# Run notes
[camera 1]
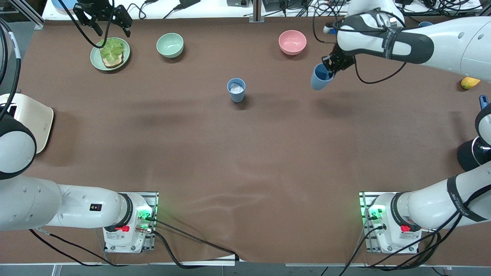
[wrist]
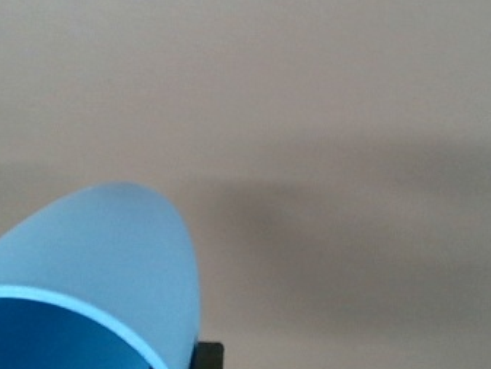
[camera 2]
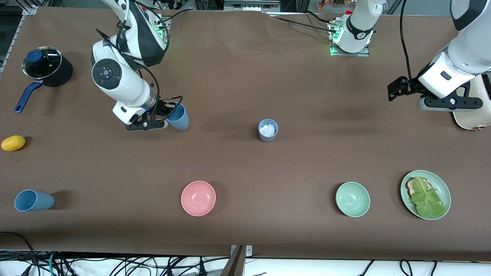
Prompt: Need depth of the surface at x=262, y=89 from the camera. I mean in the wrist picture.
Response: ~32.6 cm

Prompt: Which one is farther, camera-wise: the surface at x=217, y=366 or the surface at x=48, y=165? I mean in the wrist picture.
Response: the surface at x=48, y=165

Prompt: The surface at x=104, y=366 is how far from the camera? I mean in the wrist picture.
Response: ~19.2 cm

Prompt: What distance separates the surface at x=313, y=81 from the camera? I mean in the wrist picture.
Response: ~32.3 cm

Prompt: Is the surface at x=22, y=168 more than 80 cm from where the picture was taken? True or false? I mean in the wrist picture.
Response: false

